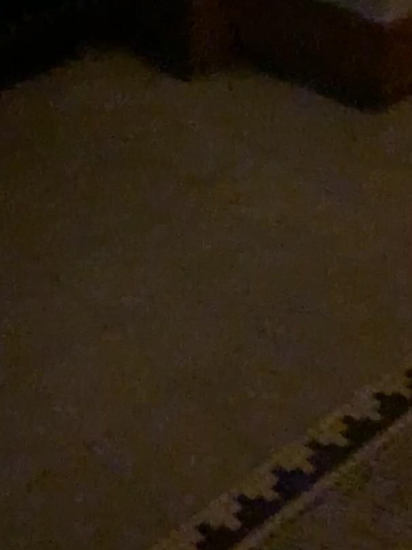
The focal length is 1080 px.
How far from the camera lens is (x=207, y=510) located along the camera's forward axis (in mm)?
1712

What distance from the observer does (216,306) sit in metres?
2.04

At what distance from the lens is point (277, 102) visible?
2.56 m

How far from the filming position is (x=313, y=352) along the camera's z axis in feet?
6.44

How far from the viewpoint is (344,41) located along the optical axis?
2495mm

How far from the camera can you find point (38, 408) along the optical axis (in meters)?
1.85

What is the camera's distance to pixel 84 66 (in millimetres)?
2662

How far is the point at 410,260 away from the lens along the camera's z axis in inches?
84.6

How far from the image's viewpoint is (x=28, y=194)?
7.46 ft

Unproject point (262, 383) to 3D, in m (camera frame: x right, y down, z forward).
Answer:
(0.10, 0.18, 1.91)

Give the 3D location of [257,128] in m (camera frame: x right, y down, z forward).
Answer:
(0.12, -0.34, 2.48)
